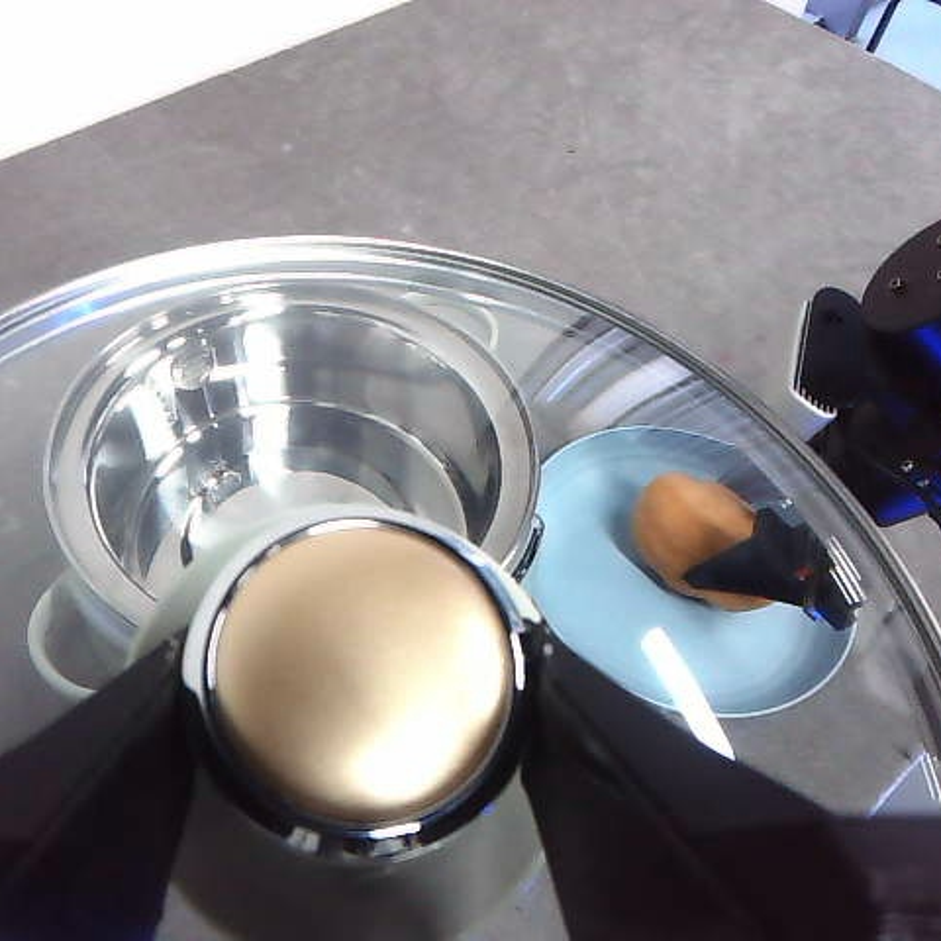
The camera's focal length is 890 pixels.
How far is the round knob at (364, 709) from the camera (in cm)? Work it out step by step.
Physical span: about 3.5 cm
Edge pixels: (364, 528), (364, 824)
Span in the image = 824 - 528 = 296 px
Distance from the camera = focal length * physical span / span in the image = 890 * 3.5 / 296 = 10.5 cm
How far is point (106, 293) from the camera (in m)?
0.198
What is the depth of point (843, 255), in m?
0.728
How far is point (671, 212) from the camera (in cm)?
75.5
